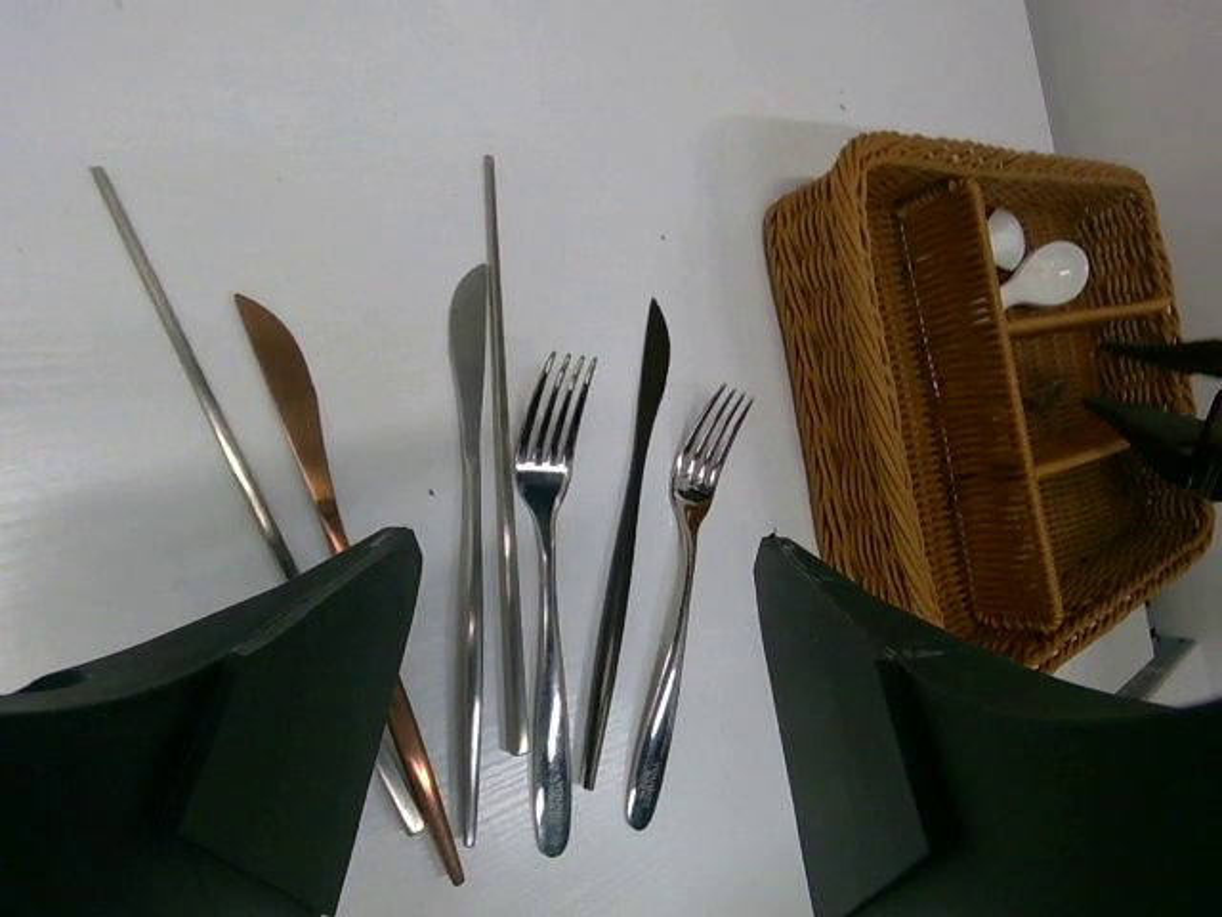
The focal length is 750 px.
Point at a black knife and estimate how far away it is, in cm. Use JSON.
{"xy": [640, 480], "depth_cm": 32.8}
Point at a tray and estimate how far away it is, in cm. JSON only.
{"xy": [821, 383], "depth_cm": 37.6}
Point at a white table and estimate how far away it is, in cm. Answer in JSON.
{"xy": [575, 79], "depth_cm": 33.2}
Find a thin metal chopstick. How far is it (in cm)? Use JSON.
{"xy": [189, 365], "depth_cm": 23.1}
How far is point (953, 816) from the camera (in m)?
0.064
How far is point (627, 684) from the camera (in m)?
0.315
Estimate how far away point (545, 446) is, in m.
0.302
